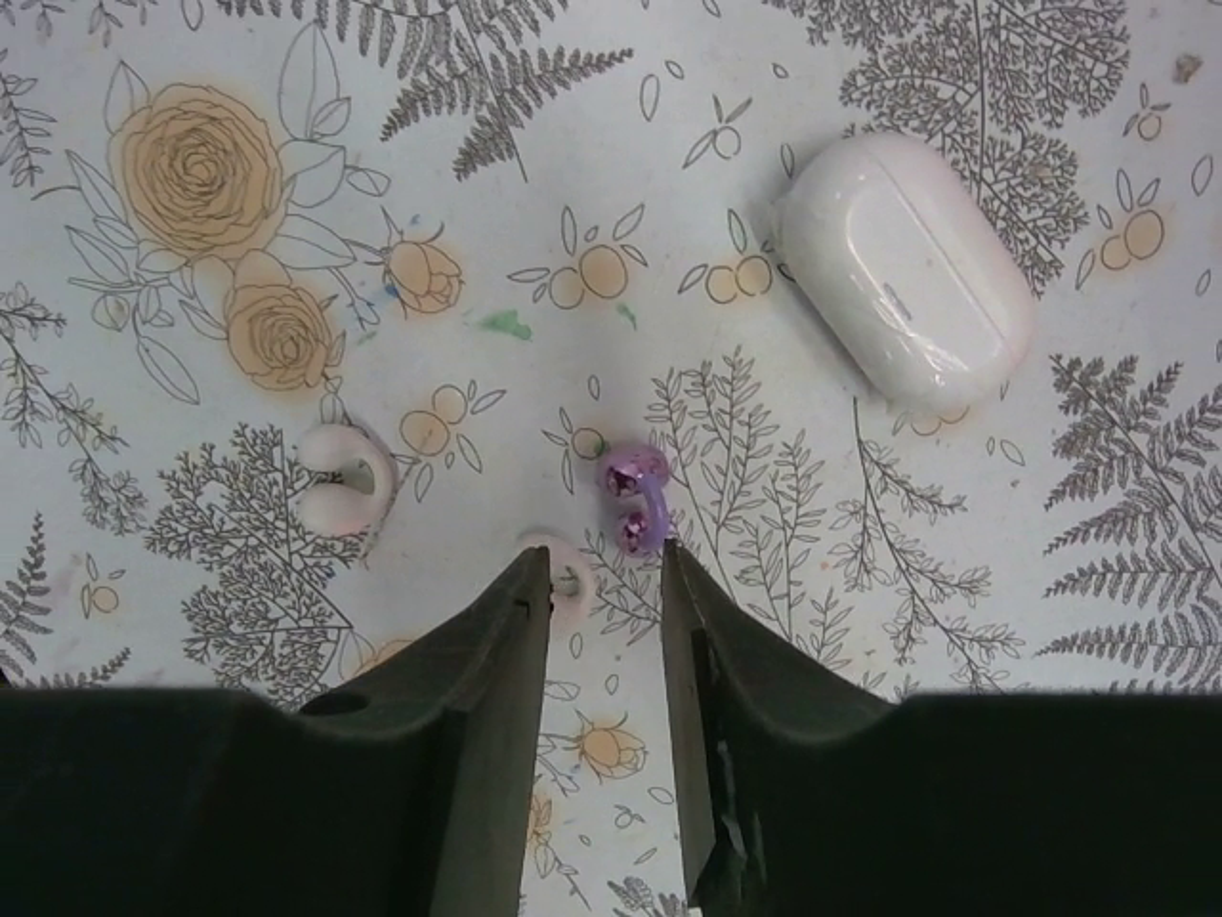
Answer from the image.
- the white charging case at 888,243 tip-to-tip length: 0.065 meters
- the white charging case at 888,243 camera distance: 0.158 meters
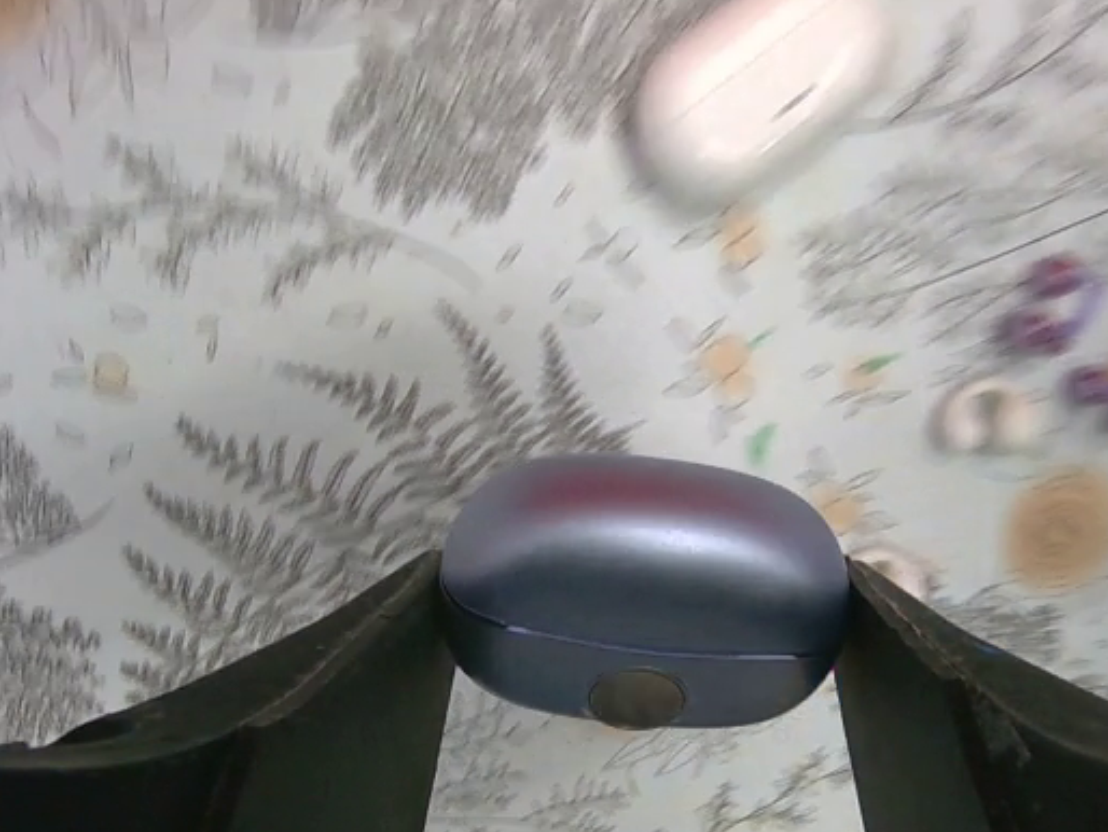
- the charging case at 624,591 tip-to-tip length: 0.059 meters
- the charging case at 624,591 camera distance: 0.116 meters
